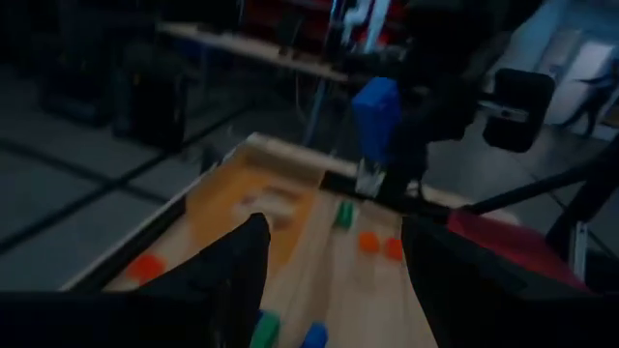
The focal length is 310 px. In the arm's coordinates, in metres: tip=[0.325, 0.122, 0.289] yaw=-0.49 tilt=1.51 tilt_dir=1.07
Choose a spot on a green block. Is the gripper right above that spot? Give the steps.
Green block: at (267, 328)
Going straight down, the gripper lands: below the image
Offset right in the image ≈ -0.011 m
Offset up in the image ≈ 0.162 m
Image right, in the arm's axes = (cos(yaw), sin(yaw)) = (cos(-0.49), sin(-0.49)) = (0.882, -0.471)
Image up, in the arm's axes = (-sin(yaw), cos(yaw)) = (0.471, 0.882)
Move = offset right × image right + offset up × image up = -0.011 × (0.882, -0.471) + 0.162 × (0.471, 0.882) = (0.067, 0.148) m
Goal = tip + move = (0.325, 0.122) + (0.067, 0.148) = (0.392, 0.270) m
Length of the move = √(0.067² + 0.148²) = 0.162 m
Lined up (within 0.02 m)? 0.162 ≥ 0.02, so no
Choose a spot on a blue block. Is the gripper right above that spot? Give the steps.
Blue block: at (377, 110)
Going straight down, the gripper lands: below the image
Offset right in the image ≈ 0.033 m
Offset up in the image ≈ 0.134 m
Image right, in the arm's axes = (cos(yaw), sin(yaw)) = (cos(-0.49), sin(-0.49)) = (0.882, -0.471)
Image up, in the arm's axes = (-sin(yaw), cos(yaw)) = (0.471, 0.882)
Move = offset right × image right + offset up × image up = 0.033 × (0.882, -0.471) + 0.134 × (0.471, 0.882) = (0.092, 0.103) m
Goal = tip + move = (0.325, 0.122) + (0.092, 0.103) = (0.417, 0.225) m
Length of the move = √(0.092² + 0.103²) = 0.138 m
Lined up (within 0.02 m)? 0.138 ≥ 0.02, so no
